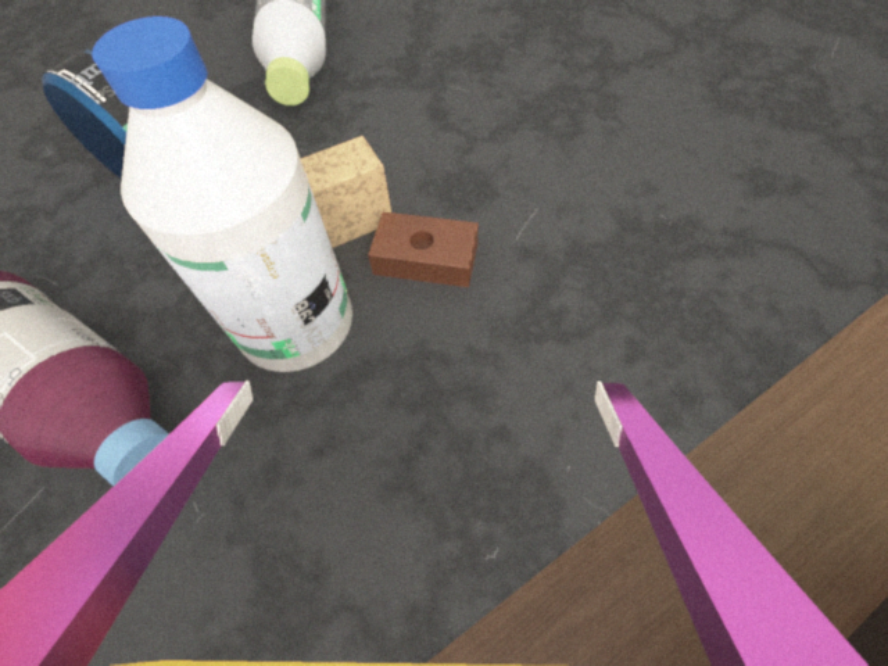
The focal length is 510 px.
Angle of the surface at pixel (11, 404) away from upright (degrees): 63
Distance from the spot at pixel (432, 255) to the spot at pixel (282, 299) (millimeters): 99
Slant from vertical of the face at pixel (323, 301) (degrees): 0
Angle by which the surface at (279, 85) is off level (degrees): 90
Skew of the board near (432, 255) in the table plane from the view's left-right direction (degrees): 11
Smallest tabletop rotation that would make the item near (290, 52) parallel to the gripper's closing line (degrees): 83
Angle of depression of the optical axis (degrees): 60
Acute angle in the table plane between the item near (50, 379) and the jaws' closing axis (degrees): 34
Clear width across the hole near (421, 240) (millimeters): 15
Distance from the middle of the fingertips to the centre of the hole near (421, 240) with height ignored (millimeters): 137
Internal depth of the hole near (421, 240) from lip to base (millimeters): 7
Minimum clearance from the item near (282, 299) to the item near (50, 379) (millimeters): 44
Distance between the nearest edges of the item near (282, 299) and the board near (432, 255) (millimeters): 20
